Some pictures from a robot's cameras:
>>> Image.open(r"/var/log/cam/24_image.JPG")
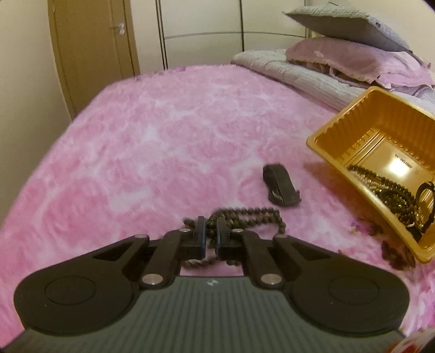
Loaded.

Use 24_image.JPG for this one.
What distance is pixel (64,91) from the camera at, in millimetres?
1691
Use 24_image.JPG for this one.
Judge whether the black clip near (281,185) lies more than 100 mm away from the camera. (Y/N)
Y
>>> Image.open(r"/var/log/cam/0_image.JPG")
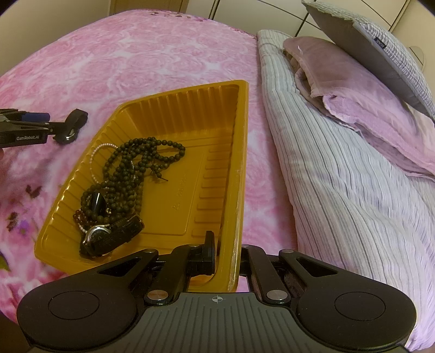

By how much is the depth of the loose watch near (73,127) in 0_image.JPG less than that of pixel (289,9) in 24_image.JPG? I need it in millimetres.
1484
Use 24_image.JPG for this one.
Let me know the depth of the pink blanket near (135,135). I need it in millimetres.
439
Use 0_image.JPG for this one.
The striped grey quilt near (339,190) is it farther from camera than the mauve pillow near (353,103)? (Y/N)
N
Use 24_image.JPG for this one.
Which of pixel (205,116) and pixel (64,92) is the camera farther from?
pixel (64,92)
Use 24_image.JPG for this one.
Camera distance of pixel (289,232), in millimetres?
210
